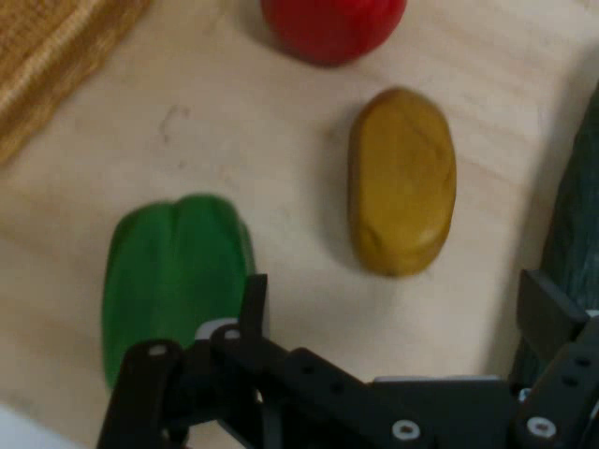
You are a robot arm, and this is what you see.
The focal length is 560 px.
Q: Depth of the surface at x=7, y=325 from the viewer?
1. 257 mm
2. 1235 mm
3. 732 mm
4. 434 mm
A: 1
Q: is the surface at x=311, y=186 closer than 700 mm to the camera
1. Yes
2. No
A: 1
Q: I want to know how far the surface at x=458, y=134 is from the camera.
1. 304 mm
2. 169 mm
3. 53 mm
4. 94 mm
A: 1
Q: The surface at x=250, y=40 and the surface at x=80, y=237: which is further from the camera?
1. the surface at x=80, y=237
2. the surface at x=250, y=40
A: 2
Q: Quick sanity check: the surface at x=316, y=319 more than 130 mm out from the camera?
1. Yes
2. No
A: 1
